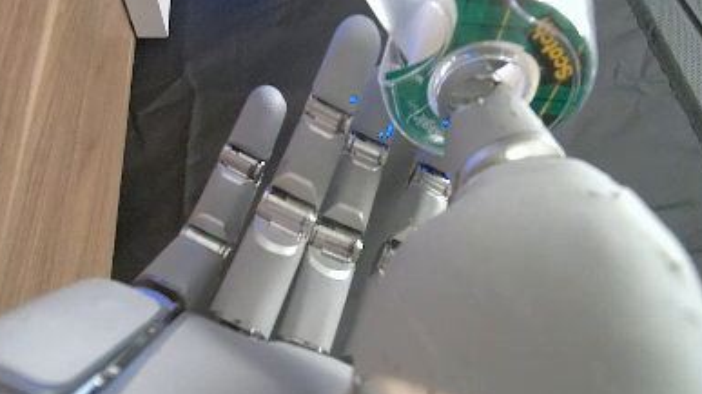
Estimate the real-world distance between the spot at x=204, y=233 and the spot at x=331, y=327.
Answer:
Straight line: 47 millimeters.
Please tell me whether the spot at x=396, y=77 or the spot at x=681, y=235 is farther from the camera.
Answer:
The spot at x=681, y=235 is deeper.
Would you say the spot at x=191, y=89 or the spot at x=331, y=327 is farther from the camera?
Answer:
The spot at x=191, y=89 is further away.
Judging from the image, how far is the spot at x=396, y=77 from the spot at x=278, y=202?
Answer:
45 millimeters or so.
